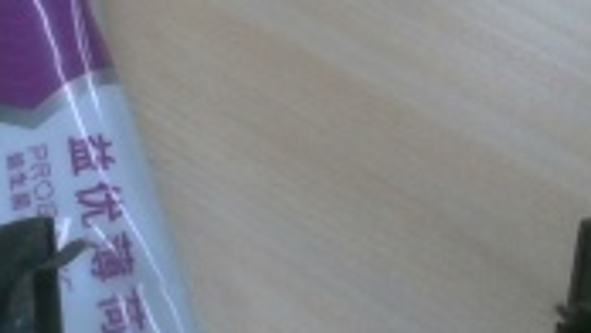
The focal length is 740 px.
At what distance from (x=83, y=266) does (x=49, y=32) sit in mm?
52

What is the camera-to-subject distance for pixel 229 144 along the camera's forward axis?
17.0 centimetres

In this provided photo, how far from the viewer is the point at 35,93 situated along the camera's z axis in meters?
0.15

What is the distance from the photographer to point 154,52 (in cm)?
18.5

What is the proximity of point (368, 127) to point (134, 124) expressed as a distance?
0.179 ft

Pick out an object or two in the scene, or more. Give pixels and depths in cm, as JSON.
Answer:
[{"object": "toothpaste tube", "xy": [66, 127], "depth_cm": 14.6}]

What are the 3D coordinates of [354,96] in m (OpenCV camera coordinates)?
(0.014, -0.016, 0.180)

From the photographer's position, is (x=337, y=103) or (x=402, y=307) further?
(x=337, y=103)

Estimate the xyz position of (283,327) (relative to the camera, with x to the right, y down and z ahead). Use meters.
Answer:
(-0.003, 0.032, 0.146)

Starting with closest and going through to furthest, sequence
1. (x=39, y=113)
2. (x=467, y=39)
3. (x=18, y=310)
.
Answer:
1. (x=18, y=310)
2. (x=39, y=113)
3. (x=467, y=39)

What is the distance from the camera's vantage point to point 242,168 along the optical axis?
0.547 feet

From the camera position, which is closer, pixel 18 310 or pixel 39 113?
pixel 18 310

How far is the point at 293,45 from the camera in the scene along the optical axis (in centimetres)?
18.8

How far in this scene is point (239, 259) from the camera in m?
0.15

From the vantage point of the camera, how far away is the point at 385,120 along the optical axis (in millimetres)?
177

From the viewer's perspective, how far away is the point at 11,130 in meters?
0.15

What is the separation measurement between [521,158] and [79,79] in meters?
0.10
